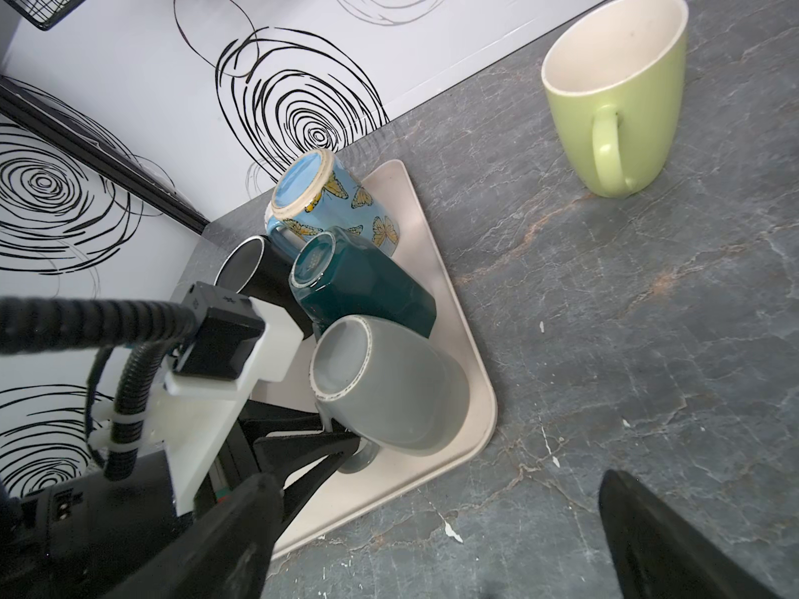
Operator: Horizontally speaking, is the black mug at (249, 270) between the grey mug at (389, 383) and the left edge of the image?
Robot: Yes
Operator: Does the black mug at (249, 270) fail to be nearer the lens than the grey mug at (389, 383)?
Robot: Yes
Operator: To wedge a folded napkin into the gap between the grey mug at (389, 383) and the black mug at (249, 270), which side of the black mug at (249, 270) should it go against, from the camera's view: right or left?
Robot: Right
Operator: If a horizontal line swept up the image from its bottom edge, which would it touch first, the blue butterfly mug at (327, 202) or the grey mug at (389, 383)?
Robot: The grey mug
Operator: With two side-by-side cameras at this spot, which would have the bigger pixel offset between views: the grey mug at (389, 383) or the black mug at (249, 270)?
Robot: The grey mug
